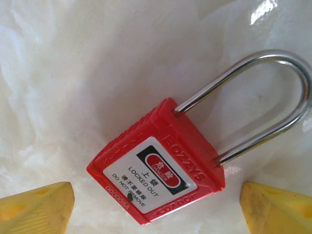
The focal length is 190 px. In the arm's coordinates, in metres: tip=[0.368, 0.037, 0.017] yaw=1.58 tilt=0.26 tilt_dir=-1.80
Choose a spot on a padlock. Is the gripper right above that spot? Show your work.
Padlock: pixel (157, 179)
Spot straight below the gripper: (157, 191)
Gap right in the picture ≈ 0.003 m
Gap up in the picture ≈ 0.017 m
Picture right, in the arm's axes = (cos(yaw), sin(yaw)) = (cos(1.58), sin(1.58)) = (-0.009, 1.000)
Picture up, in the arm's axes = (-sin(yaw), cos(yaw)) = (-1.000, -0.009)
Move = gap right × picture right + gap up × picture up = 0.003 × (-0.009, 1.000) + 0.017 × (-1.000, -0.009) = (-0.017, 0.003) m
Goal = tip + move = (0.368, 0.037) + (-0.017, 0.003) = (0.351, 0.040) m
Length of the move = √((-0.017)² + 0.003²) = 0.017 m
Lined up (within 0.02 m)? 0.017 < 0.02, so yes
